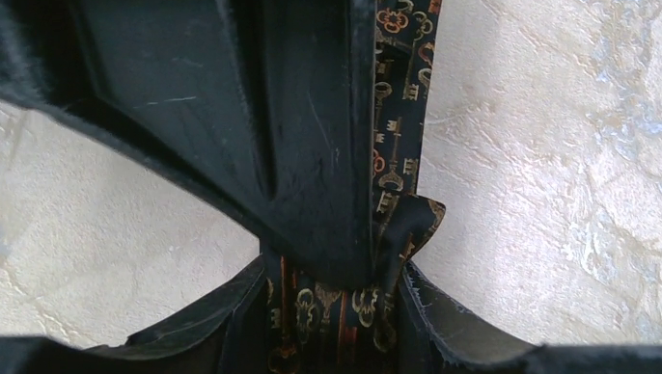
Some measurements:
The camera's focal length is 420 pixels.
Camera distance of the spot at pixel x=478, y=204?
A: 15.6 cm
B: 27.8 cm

A: 15.6 cm

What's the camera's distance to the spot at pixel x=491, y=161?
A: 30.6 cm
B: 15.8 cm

B: 15.8 cm

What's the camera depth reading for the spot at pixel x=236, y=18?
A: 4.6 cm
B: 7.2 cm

B: 7.2 cm

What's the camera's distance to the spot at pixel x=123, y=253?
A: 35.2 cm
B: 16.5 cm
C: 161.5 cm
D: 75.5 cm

B: 16.5 cm

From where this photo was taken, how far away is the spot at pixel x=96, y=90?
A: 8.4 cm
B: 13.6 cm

A: 8.4 cm

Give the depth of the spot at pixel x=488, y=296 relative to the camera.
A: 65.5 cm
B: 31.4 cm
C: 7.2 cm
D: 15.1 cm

D: 15.1 cm

